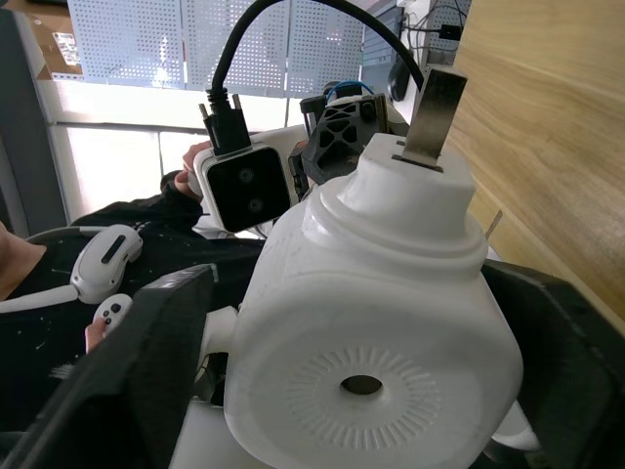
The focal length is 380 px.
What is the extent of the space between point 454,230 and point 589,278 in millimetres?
295

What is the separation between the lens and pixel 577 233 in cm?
30.9

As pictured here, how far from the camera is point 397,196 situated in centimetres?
7.1

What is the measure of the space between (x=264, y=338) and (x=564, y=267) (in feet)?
1.094

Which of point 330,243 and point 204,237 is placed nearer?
point 330,243

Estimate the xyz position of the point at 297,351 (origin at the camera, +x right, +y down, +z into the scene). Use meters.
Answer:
(-0.003, 0.023, 0.075)

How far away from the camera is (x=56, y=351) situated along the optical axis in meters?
0.684

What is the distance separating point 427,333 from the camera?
0.069 meters

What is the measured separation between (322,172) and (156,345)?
0.124 metres

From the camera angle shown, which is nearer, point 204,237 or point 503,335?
point 503,335

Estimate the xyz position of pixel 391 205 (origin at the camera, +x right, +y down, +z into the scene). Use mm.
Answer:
(15, -5, 72)

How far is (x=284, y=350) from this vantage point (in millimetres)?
75

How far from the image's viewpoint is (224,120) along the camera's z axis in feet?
0.617

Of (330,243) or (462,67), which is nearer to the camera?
(330,243)

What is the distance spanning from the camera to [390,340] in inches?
2.81

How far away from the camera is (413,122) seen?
0.072m

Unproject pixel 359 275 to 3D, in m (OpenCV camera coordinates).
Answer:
(0.009, 0.008, 0.069)

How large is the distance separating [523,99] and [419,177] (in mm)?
387

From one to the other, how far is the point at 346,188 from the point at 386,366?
37 millimetres

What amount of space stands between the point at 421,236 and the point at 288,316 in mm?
29

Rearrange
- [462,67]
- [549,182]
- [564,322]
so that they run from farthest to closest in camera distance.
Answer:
[462,67] > [549,182] > [564,322]

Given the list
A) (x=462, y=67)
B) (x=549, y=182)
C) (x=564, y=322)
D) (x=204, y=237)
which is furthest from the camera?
(x=204, y=237)

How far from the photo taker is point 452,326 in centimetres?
6.9
